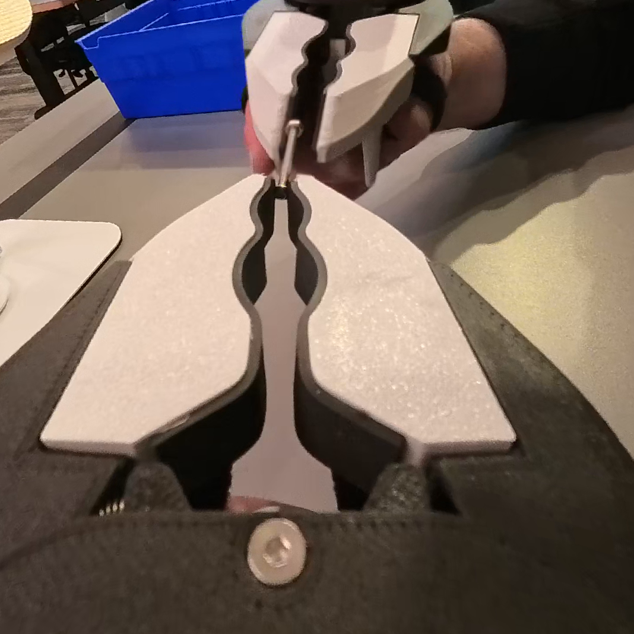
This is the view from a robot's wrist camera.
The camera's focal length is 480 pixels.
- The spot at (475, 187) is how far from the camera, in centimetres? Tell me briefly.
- The camera sees the spot at (475, 187) at a depth of 32.7 cm.
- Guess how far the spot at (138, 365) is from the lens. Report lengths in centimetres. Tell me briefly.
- From the viewpoint of this photo, the spot at (138, 365) is 7.4 cm away.
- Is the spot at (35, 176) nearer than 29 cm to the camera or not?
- No
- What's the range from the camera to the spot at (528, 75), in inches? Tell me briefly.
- Along the camera's viewing axis, the spot at (528, 75) is 12.6 in out.
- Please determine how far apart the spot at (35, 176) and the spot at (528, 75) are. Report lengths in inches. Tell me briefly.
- Measured point to point, the spot at (35, 176) and the spot at (528, 75) are 18.9 in apart.
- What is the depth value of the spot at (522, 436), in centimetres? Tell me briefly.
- The distance from the camera to the spot at (522, 436) is 7.1 cm.
